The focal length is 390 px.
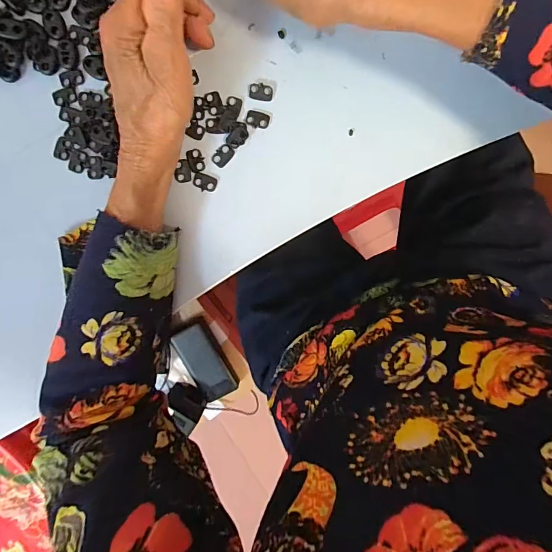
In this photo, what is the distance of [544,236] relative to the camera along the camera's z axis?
401 mm

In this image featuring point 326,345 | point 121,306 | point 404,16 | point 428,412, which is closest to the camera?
point 404,16

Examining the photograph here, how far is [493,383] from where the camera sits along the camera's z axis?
0.862ft

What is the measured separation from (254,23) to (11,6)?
18.0 centimetres

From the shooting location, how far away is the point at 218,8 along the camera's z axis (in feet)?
0.884

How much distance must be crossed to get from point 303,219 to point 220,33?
0.159 m

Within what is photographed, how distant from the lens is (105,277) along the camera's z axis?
0.282 metres

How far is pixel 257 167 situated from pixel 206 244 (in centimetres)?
7.6

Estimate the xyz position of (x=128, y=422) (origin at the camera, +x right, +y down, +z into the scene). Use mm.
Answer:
(-102, 98, 301)

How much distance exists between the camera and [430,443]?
241 millimetres

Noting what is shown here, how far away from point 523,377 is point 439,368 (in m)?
0.055

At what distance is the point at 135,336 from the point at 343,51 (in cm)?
26.6

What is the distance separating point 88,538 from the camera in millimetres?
252

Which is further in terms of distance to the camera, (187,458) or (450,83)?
(187,458)

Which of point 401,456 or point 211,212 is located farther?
point 211,212

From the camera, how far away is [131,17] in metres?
0.215

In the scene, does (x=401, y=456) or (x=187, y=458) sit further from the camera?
(x=187, y=458)

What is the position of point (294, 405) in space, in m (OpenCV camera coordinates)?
(0.021, 0.129, 0.430)

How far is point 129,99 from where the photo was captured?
0.768 feet

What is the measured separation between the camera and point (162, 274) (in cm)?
30.6

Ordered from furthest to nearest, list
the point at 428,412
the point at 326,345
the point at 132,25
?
the point at 326,345 > the point at 428,412 > the point at 132,25

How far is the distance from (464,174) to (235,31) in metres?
0.322

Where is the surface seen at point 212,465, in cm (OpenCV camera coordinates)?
(-11.7, 35.4, 83.3)
